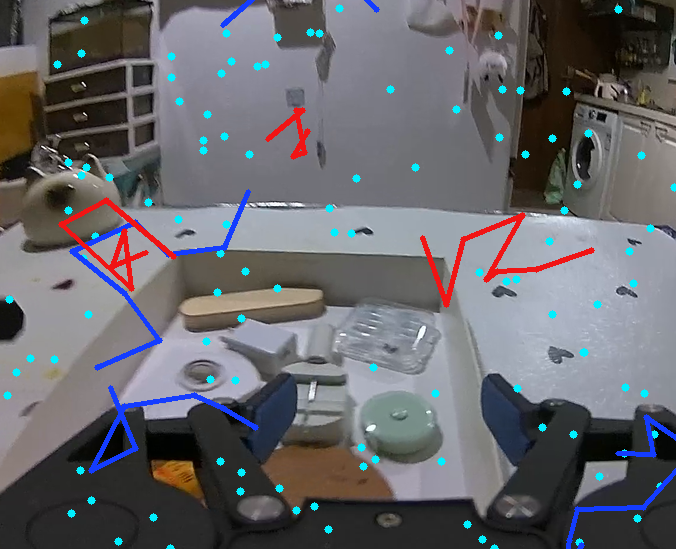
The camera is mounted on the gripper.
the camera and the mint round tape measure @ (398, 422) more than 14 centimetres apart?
yes
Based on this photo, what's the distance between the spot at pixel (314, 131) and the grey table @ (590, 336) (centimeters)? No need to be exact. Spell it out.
one hundred thirteen centimetres
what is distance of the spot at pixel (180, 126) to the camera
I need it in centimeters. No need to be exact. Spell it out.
one hundred thirty-five centimetres
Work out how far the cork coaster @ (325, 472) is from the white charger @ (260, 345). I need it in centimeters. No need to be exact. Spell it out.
twelve centimetres
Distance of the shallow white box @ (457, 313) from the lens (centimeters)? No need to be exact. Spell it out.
thirty-four centimetres
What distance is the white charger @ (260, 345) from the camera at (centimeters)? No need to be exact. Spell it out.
thirty-four centimetres
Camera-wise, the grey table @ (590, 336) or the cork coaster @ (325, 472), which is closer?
the cork coaster
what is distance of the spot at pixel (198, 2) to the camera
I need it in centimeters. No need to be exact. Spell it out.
one hundred sixteen centimetres
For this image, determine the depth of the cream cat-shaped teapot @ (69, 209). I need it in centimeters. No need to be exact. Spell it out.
fifty-eight centimetres
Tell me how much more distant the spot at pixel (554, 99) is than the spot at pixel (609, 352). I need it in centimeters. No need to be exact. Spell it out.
two hundred sixty-one centimetres
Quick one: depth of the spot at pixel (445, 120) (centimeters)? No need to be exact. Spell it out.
one hundred twenty-six centimetres
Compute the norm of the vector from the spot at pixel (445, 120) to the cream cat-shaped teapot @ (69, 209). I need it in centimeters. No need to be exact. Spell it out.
one hundred eight centimetres
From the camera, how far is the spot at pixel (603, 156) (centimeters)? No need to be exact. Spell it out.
two hundred forty-five centimetres
